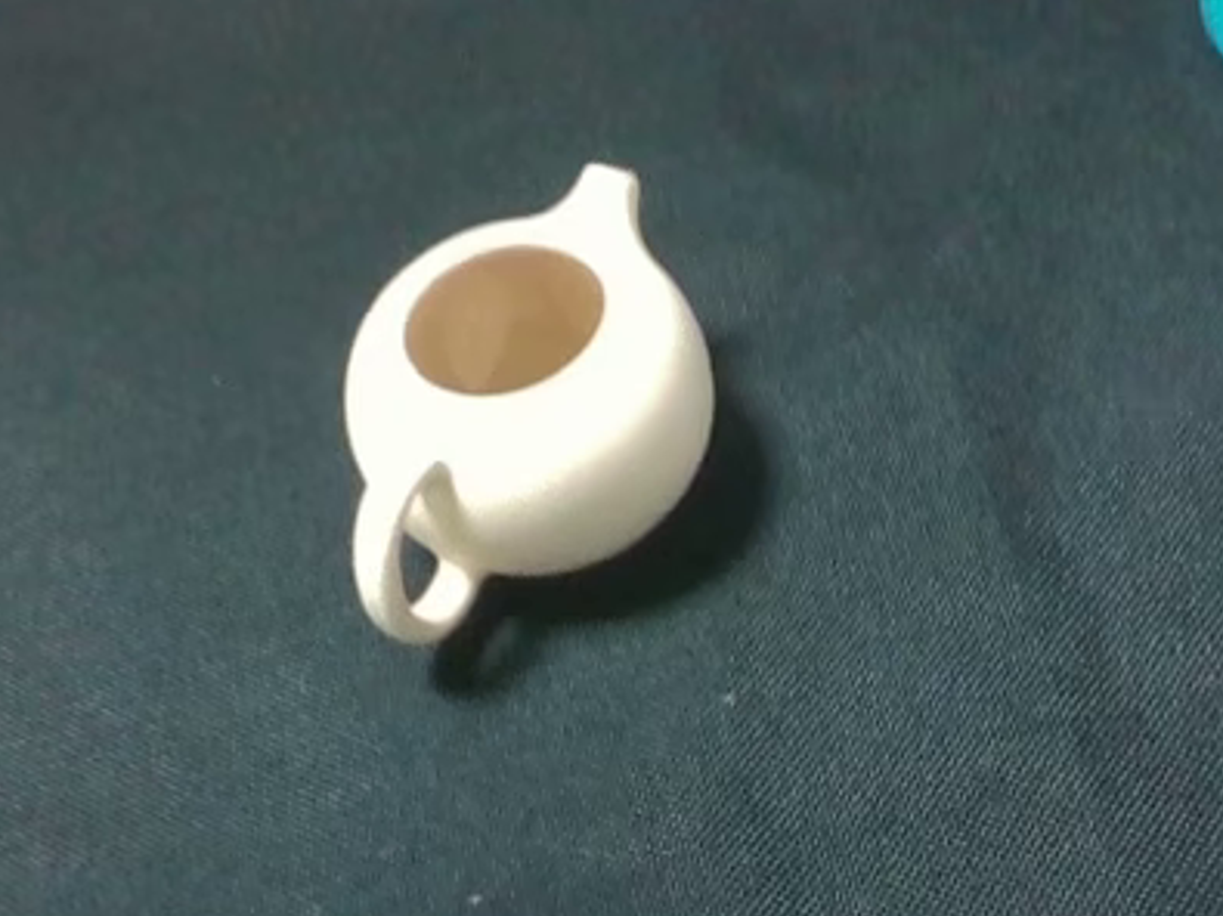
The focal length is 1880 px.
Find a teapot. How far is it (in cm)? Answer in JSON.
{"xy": [527, 406], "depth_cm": 42.0}
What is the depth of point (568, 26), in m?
0.578
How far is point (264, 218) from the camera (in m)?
0.553
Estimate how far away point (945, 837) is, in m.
0.409
